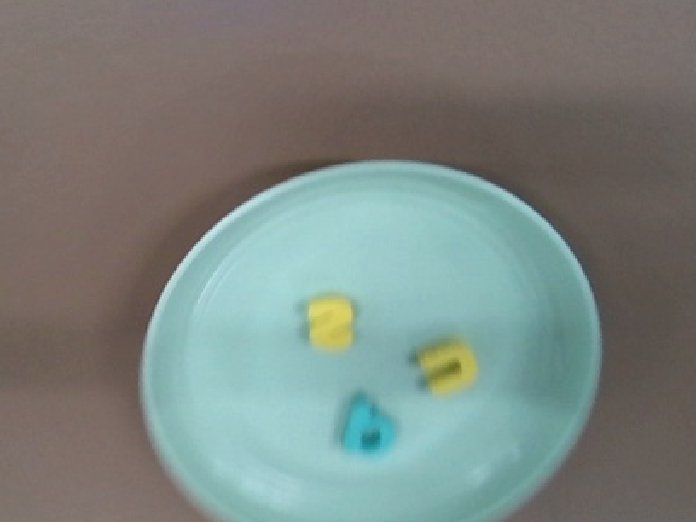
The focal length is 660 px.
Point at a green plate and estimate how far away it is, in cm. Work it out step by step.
Position in the image: (227, 367)
Edges: (142, 362), (601, 362)
Span in pixels = 601 − 142 = 459 px
Real span ≈ 19.8 cm
Depth = focal length × real span / span in pixels = 660 × 19.8 / 459 = 28.5 cm
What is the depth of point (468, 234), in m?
0.27
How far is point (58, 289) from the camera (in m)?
0.30
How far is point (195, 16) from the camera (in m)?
0.25
